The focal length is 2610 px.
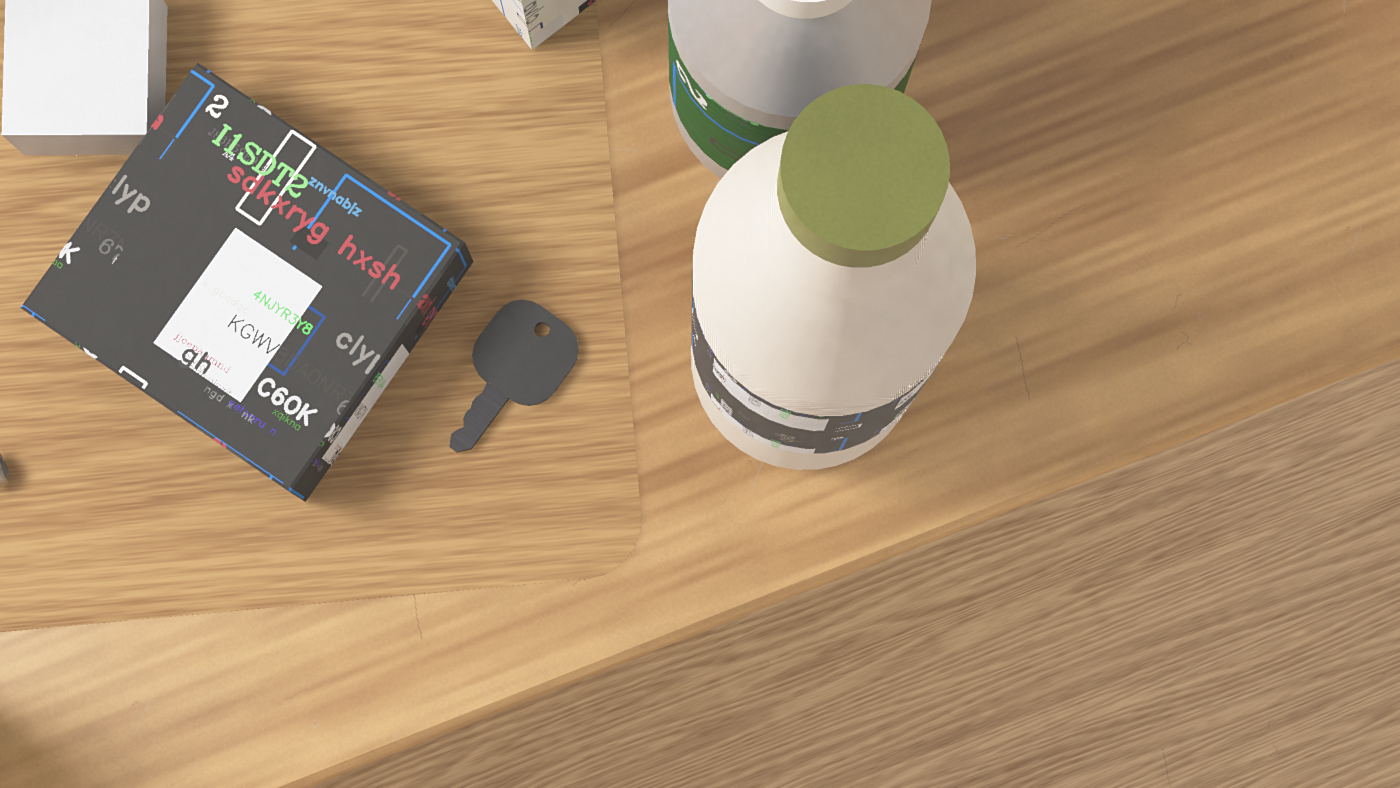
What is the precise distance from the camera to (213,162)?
66.6 cm

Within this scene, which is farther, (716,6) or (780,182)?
(716,6)

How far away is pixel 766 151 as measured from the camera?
54.5 centimetres

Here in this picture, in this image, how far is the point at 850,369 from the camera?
0.536 meters

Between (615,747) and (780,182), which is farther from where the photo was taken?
(615,747)

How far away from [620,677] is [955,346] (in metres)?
0.869

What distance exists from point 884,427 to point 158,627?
198mm

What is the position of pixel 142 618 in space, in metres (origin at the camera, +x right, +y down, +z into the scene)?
(-0.145, 0.058, 0.679)

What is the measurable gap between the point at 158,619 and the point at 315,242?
108 mm

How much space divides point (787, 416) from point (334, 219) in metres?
0.147

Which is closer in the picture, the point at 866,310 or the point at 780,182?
the point at 780,182

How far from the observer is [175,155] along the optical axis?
666 millimetres

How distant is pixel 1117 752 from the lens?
5.019 ft

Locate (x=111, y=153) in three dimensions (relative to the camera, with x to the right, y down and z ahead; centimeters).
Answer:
(-15.6, -6.4, 69.3)

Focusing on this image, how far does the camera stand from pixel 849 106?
1.517ft

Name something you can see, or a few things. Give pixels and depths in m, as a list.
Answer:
- box (250, 281): 0.662 m
- block (82, 74): 0.674 m

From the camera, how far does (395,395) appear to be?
68.7cm

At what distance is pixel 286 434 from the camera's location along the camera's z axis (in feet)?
2.155
